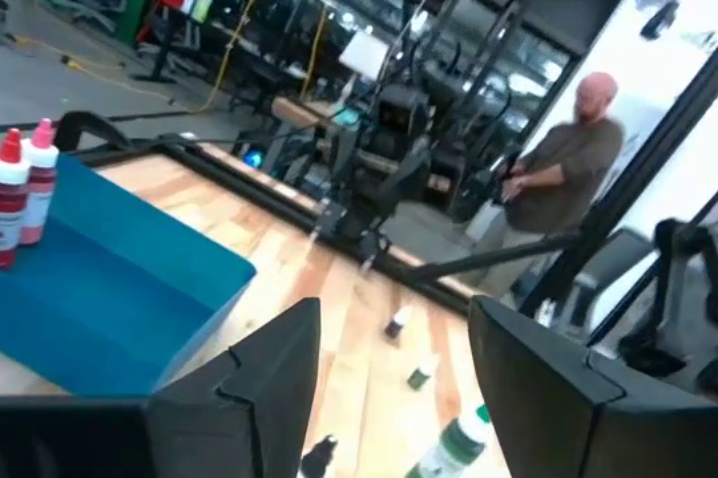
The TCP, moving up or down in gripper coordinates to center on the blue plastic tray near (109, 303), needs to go 13.2 cm down.
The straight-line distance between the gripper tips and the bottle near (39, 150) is 39.7 cm.
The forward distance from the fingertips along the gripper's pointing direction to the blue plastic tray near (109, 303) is 25.6 cm.
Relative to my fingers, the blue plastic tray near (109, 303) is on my left.
